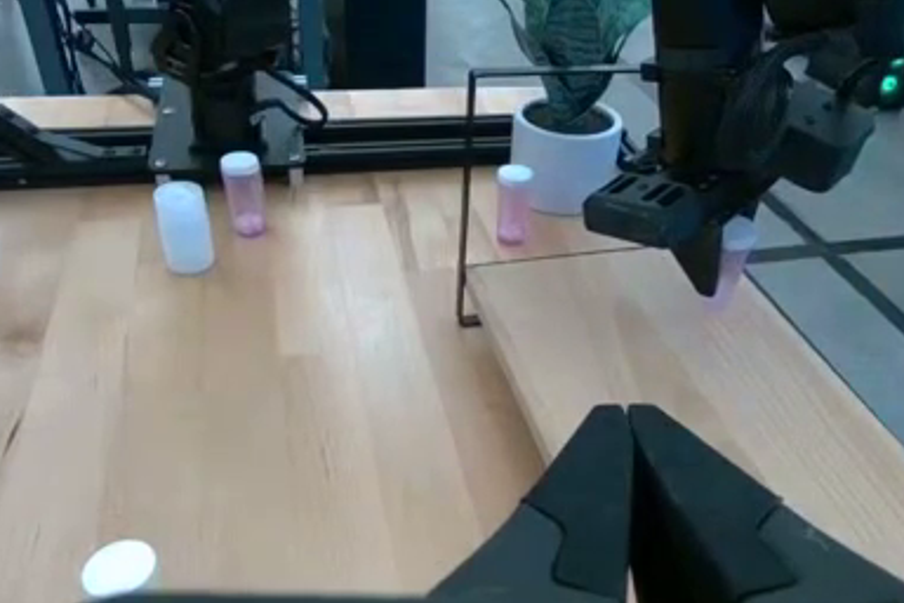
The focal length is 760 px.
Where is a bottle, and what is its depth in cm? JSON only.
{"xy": [243, 173], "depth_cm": 57.5}
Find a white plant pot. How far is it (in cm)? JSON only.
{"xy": [573, 158], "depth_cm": 65.8}
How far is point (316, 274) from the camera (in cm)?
57.7
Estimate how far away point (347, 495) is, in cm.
41.5
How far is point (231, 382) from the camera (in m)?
0.476
